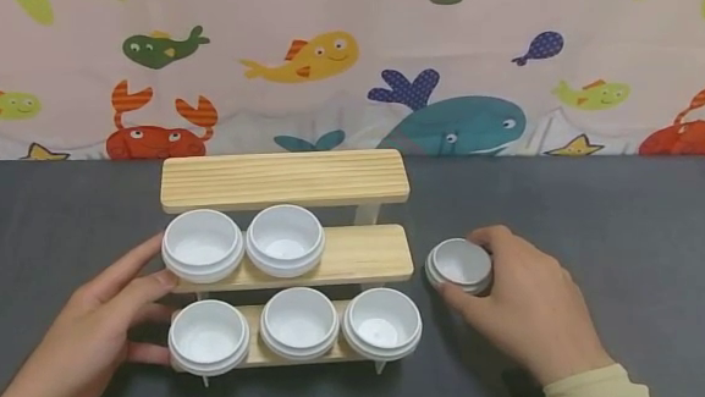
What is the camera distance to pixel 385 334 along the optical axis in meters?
0.483

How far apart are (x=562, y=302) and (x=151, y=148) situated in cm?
46.5

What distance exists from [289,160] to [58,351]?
0.774 feet

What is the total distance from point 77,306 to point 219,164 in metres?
0.164

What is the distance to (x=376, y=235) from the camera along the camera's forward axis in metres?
0.508

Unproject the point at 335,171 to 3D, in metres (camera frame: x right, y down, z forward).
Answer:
(-0.014, -0.025, 0.486)

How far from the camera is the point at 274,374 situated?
52.0 centimetres

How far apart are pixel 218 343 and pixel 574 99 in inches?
18.45

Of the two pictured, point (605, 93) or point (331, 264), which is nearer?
point (331, 264)

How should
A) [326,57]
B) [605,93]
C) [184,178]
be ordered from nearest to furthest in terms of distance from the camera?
[184,178]
[326,57]
[605,93]

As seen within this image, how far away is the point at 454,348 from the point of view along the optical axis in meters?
0.549

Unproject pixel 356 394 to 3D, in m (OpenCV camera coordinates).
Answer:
(0.002, 0.190, 0.517)

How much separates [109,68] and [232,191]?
0.232 meters

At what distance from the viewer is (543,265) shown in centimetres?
48.4

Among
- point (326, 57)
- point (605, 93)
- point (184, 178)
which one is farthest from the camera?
point (605, 93)

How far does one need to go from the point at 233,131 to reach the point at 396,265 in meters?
0.279

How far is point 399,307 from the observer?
51.5 centimetres

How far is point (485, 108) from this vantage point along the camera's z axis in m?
0.669

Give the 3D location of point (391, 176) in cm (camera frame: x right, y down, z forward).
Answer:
(3.1, -2.0, 49.2)

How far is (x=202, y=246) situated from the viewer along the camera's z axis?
0.470 m

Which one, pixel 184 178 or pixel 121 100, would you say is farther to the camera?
pixel 121 100

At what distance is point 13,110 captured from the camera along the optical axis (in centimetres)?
59.9
